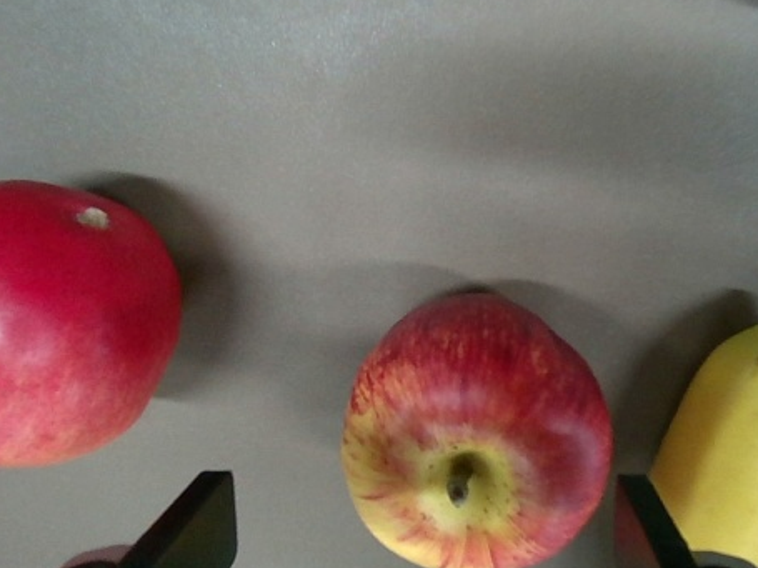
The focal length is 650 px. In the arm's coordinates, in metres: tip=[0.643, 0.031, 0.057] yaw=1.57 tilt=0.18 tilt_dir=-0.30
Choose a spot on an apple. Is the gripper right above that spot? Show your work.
Apple: at (477, 433)
Spot straight below the gripper: (424, 509)
Offset right in the image ≈ 0.014 m
Offset up in the image ≈ 0.023 m
Image right, in the arm's axes = (cos(yaw), sin(yaw)) = (cos(1.57), sin(1.57)) = (0.001, 1.000)
Image up, in the arm's axes = (-sin(yaw), cos(yaw)) = (-1.000, 0.001)
Move = offset right × image right + offset up × image up = 0.014 × (0.001, 1.000) + 0.023 × (-1.000, 0.001) = (-0.023, 0.014) m
New position = tip + move = (0.643, 0.031) + (-0.023, 0.014) = (0.620, 0.045) m
Length of the move = √((-0.023)² + 0.014²) = 0.027 m
Lined up (within 0.02 m)? 0.027 ≥ 0.02, so no
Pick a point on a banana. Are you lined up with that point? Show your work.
Banana: at (745, 433)
Spot straight below the gripper: (424, 509)
Offset right in the image ≈ 0.090 m
Offset up in the image ≈ 0.007 m
Image right, in the arm's axes = (cos(yaw), sin(yaw)) = (cos(1.57), sin(1.57)) = (0.001, 1.000)
Image up, in the arm's axes = (-sin(yaw), cos(yaw)) = (-1.000, 0.001)
Move = offset right × image right + offset up × image up = 0.090 × (0.001, 1.000) + 0.007 × (-1.000, 0.001) = (-0.007, 0.090) m
New position = tip + move = (0.643, 0.031) + (-0.007, 0.090) = (0.636, 0.121) m
Length of the move = √((-0.007)² + 0.090²) = 0.090 m
Lined up (within 0.02 m)? 0.090 ≥ 0.02, so no
